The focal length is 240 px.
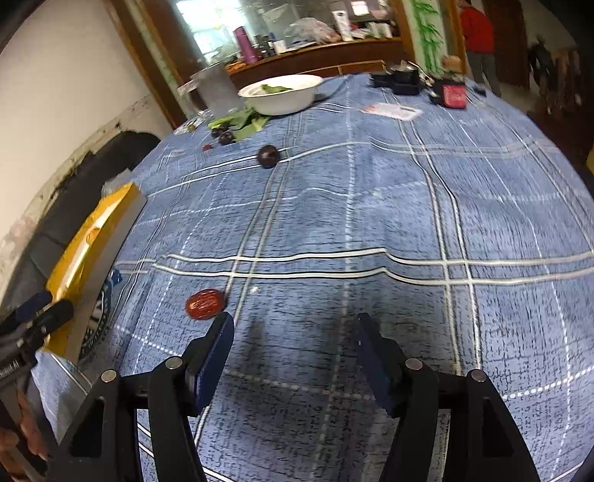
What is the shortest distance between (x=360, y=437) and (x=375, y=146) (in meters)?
0.25

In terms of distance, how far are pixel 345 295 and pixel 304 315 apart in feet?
0.09

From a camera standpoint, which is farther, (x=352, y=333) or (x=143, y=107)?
(x=143, y=107)

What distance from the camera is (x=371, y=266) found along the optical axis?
145 mm

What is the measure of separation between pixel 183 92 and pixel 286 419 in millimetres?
1501

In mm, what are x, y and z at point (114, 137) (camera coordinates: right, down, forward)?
(-1094, -652, 1018)

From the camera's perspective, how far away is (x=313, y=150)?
26.4 cm

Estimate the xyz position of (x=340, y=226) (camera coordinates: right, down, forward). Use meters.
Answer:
(0.032, -0.011, 0.174)

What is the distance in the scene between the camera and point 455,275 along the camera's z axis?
0.402ft

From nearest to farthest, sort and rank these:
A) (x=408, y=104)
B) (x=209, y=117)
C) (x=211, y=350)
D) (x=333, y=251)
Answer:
(x=211, y=350) < (x=333, y=251) < (x=408, y=104) < (x=209, y=117)

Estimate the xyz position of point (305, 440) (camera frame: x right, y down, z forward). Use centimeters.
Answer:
(0.5, 9.9, 8.7)

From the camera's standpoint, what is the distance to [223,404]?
110mm

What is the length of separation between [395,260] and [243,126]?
387mm

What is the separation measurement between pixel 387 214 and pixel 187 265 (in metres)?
0.18

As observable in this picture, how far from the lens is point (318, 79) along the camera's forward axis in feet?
1.19

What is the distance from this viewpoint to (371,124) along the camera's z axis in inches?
10.92

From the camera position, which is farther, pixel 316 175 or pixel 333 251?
pixel 316 175

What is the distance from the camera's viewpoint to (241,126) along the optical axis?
405 millimetres

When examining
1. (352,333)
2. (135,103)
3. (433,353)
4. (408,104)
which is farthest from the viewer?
(135,103)

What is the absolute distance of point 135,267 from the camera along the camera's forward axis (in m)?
0.23

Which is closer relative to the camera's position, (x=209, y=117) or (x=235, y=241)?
(x=235, y=241)

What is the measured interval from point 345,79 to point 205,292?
22.10 inches

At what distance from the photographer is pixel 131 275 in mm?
222
